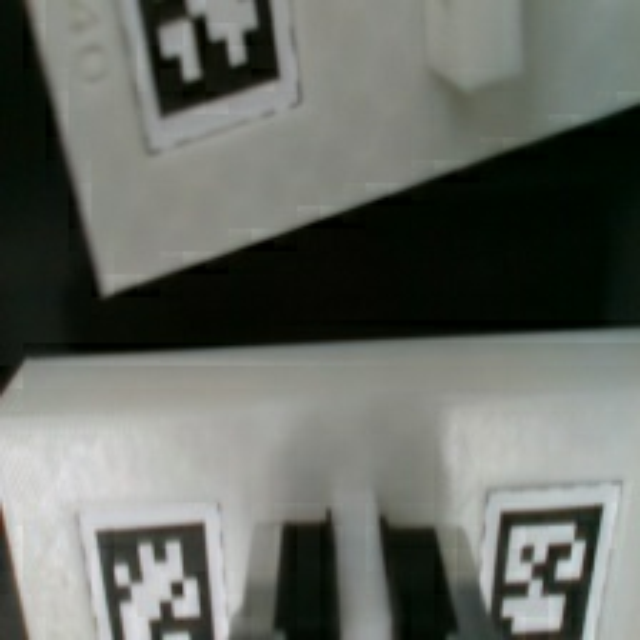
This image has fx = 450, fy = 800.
Q1. What distance is the spot at (441, 215) from the camera at? Measure in inches. Use a full sentence.
A1. The depth at the spot at (441, 215) is 3.6 inches.

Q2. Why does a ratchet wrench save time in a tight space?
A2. It lets you keep turning a bolt by swinging the handle back and forth without taking the wrench off.

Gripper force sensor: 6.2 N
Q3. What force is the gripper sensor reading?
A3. The gripper force sensor reads 6.2 N.

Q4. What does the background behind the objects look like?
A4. It is very dark, almost black, with no clear detail.

Q5. In terms of distance to the camera, which is greater: the spot at (327, 232) or the tagged panel seen at (315, 430)? Use a full sentence.
A5. Measured from the camera, the farther of the spot at (327, 232) and the tagged panel seen at (315, 430) is the spot at (327, 232).

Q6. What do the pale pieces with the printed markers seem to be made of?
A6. They look like they are made of a light, matte plastic.

Q7. What's the distance to the spot at (552, 70) from the camera position? Measure in inches. Use a full sentence.
A7. The spot at (552, 70) is at a depth of 2.9 inches.

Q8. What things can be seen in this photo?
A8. Two pale panel-like objects, black-and-white square markers, dark gripper fingers

